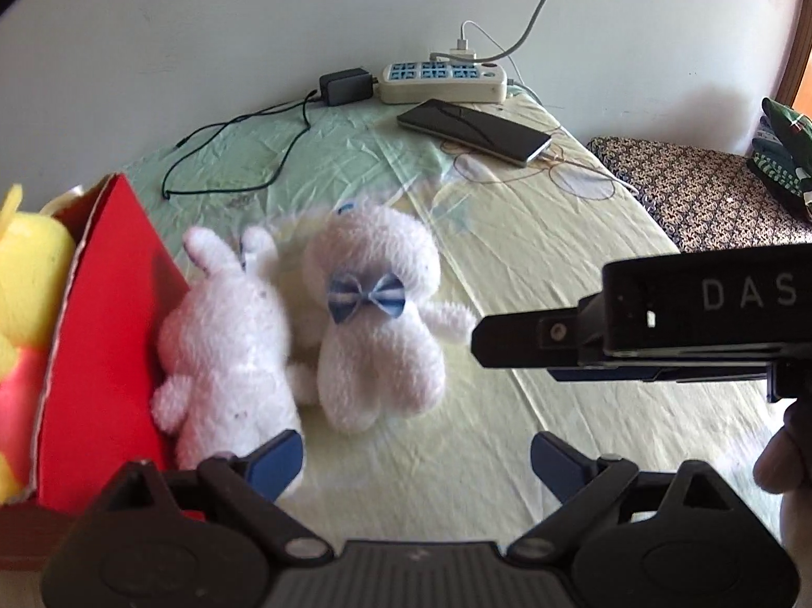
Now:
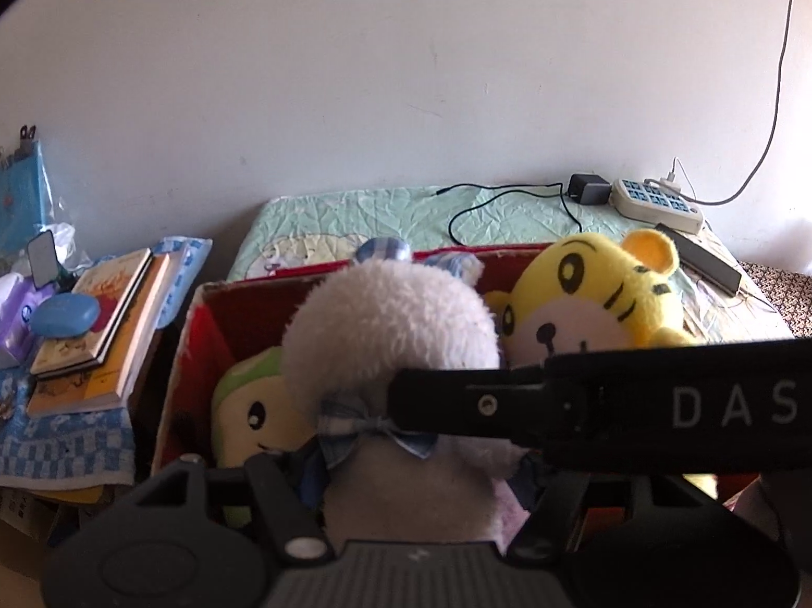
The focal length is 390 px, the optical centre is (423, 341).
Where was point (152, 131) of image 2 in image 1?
out of view
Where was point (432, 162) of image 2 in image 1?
[177, 115]
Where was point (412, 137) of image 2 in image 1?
[151, 100]
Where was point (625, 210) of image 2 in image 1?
[387, 96]
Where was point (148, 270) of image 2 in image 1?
out of view
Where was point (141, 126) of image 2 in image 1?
out of view
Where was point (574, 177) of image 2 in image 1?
[323, 79]
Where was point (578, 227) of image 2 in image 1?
[307, 133]
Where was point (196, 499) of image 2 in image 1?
on the gripper
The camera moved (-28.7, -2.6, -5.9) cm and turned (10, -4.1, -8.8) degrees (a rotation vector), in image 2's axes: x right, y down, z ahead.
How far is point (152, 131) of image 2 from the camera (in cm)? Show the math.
Match in image 1: out of view, so can't triangulate
Depth by eye ≈ 41.5 cm
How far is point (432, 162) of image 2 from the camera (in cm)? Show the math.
Match in image 1: (177, 115)
Lens distortion: too large to triangulate
Depth by eye ≈ 54.1 cm
